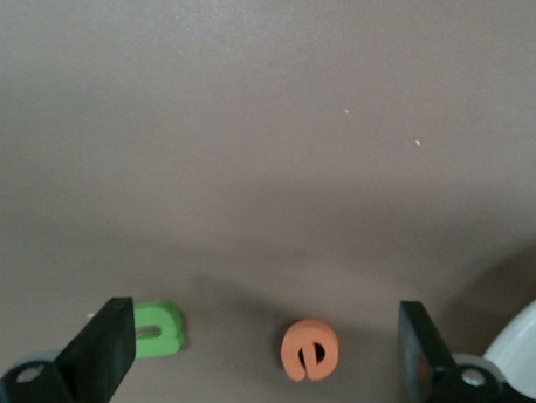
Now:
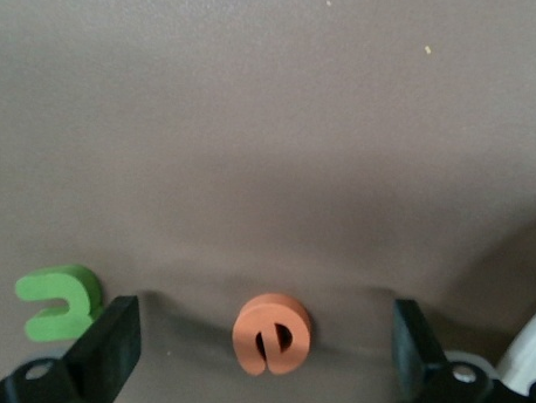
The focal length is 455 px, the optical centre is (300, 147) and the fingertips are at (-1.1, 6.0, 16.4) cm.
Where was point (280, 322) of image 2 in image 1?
[316, 341]
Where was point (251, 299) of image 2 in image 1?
[293, 323]
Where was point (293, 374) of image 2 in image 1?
[326, 379]
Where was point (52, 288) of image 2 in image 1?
[148, 318]
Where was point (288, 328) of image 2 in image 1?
[322, 345]
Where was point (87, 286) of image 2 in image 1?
[173, 316]
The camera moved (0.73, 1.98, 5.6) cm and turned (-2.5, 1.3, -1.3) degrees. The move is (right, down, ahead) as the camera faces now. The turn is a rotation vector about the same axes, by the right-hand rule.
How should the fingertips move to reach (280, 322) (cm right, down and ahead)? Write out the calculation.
In image 1: (316, 341)
Lens distortion: small
Corrected for the turn = (316, 341) rotated by (2.5, -1.3, 1.3) degrees = (301, 318)
Shift in x = 301 - 280 = 21 px
Pixels from centre = 301 - 300 = 1 px
Depth = (focal length * move right - pixels from centre * move ahead) / shift = (455 * 0.73 - 1 * 5.6) / 21 = (332.15 - 5.6) / 21 = 326.55 / 21 = 15.6 cm
Right of the camera = (x - centre x) * depth / focal length = (280 - 300) * 15.6 / 455 = -0.7 cm
Down from the camera = (y - centre y) * depth / focal length = (322 - 147) * 15.6 / 455 = 6.0 cm
From the fingertips = (right, down, depth) - fingertips = (-0.7, 6.0, 15.6) - (-1.1, 6.0, 16.4) = (0.4, 0.0, -0.8) cm
Between the fingers? yes
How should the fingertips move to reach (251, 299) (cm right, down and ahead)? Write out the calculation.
In image 1: (293, 323)
Lens distortion: small
Corrected for the turn = (293, 323) rotated by (2.5, -1.3, 1.3) degrees = (279, 300)
Shift in x = 279 - 251 = 28 px
Pixels from centre = 279 - 300 = -21 px
Depth = (focal length * move right - pixels from centre * move ahead) / shift = (455 * 0.73 - (-21) * 5.6) / 28 = (332.15 - (-117.6)) / 28 = 449.75 / 28 = 16.1 cm
Right of the camera = (x - centre x) * depth / focal length = (251 - 300) * 16.1 / 455 = -1.7 cm
Down from the camera = (y - centre y) * depth / focal length = (299 - 147) * 16.1 / 455 = 5.4 cm
From the fingertips = (right, down, depth) - fingertips = (-1.7, 5.4, 16.1) - (-1.1, 6.0, 16.4) = (-0.6, -0.6, -0.3) cm
Between the fingers? yes
